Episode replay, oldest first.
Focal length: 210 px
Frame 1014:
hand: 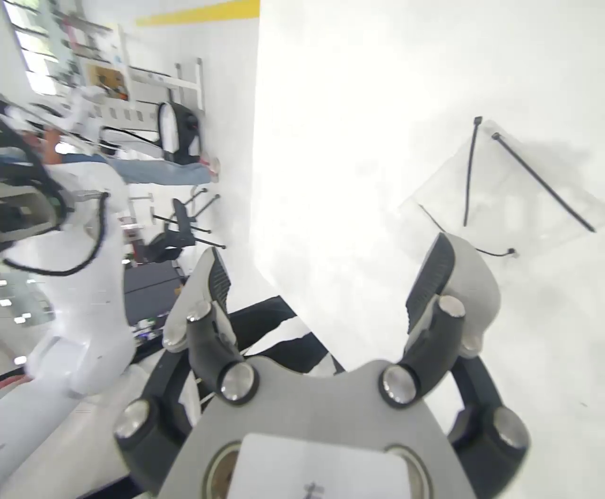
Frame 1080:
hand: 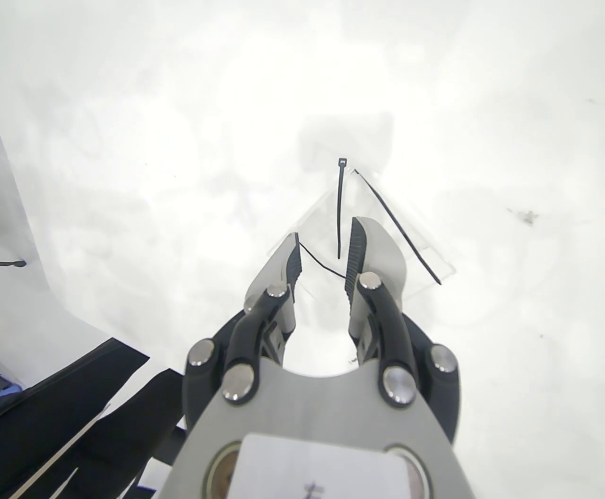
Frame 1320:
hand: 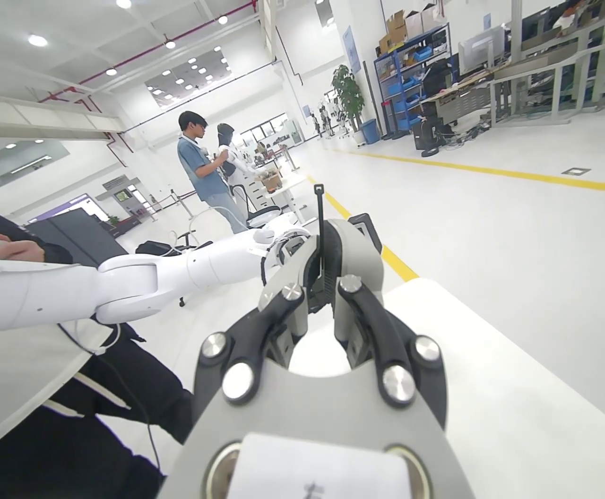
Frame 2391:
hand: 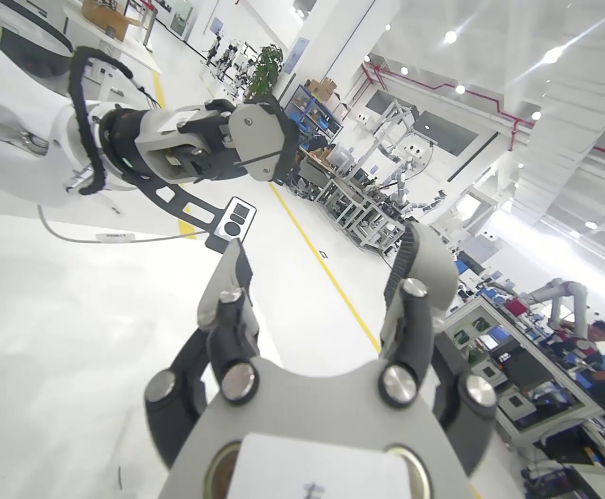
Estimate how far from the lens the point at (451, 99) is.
About 5820 mm
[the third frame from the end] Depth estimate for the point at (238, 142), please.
About 175 mm
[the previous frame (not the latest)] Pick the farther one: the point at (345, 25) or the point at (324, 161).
The point at (324, 161)
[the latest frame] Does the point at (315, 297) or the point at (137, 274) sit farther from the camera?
The point at (315, 297)
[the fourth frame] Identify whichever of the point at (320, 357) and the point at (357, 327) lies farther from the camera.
The point at (357, 327)
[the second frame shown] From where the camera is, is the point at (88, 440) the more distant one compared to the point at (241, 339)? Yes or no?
Yes
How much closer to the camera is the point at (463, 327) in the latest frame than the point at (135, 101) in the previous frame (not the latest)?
2943 mm
